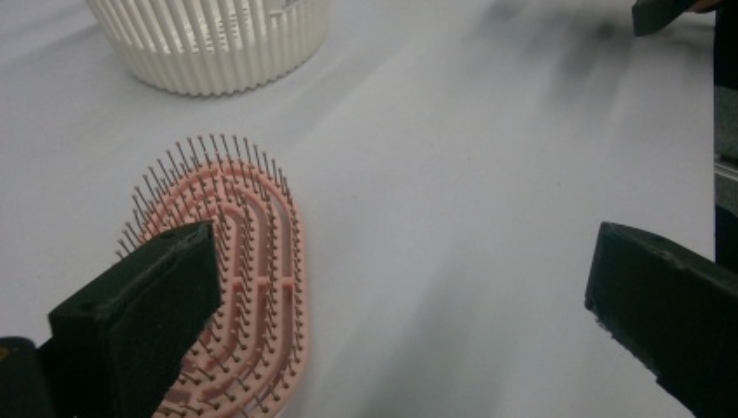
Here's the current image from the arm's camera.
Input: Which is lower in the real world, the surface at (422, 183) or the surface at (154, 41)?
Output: the surface at (422, 183)
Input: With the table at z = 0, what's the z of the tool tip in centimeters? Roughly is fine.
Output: 6 centimetres
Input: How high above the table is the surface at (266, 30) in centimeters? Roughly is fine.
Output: 4 centimetres
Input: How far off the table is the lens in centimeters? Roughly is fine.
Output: 16 centimetres
